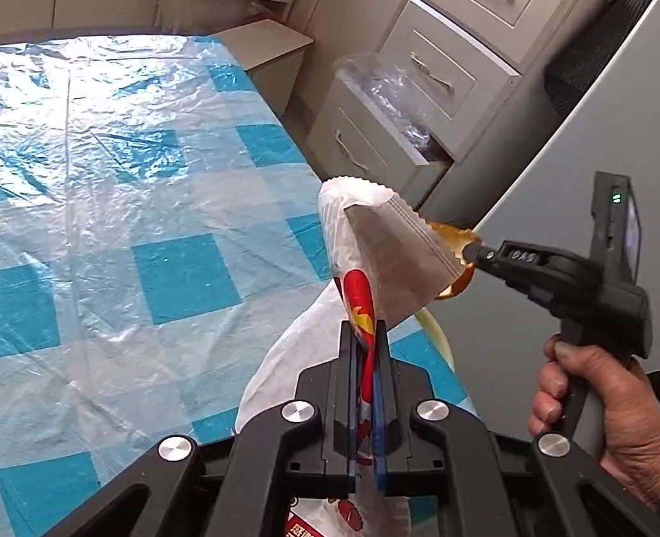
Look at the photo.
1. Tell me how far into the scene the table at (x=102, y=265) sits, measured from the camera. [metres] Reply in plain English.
The camera is 0.204 metres from the table at (x=102, y=265).
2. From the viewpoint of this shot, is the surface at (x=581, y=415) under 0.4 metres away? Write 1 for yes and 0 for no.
1
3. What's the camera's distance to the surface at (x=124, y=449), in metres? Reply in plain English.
0.152 metres, roughly.
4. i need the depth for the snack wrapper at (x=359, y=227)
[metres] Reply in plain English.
The depth is 0.128 metres.
